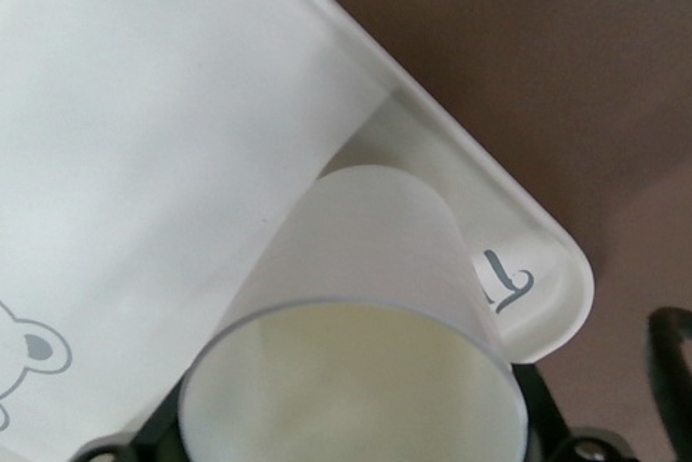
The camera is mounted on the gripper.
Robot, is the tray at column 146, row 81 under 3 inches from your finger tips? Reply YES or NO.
NO
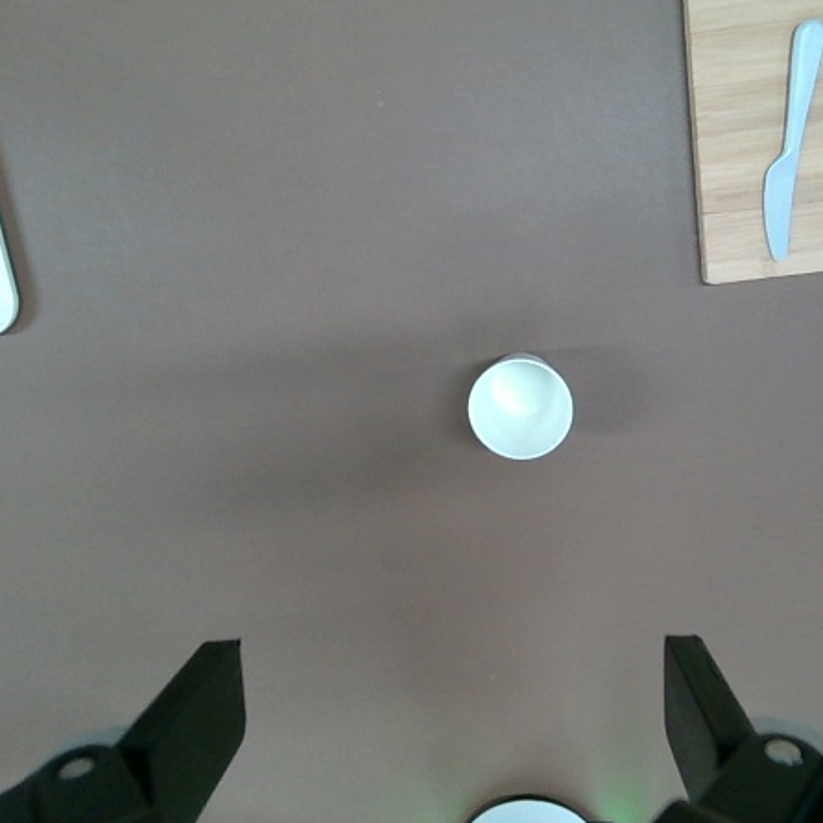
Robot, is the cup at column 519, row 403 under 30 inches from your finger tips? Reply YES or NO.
YES
